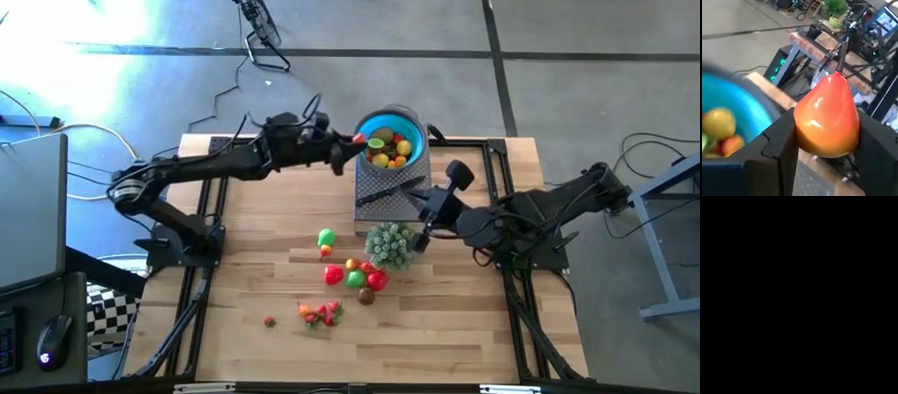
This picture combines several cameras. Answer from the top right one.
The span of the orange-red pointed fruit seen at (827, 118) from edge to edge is 1.0in.
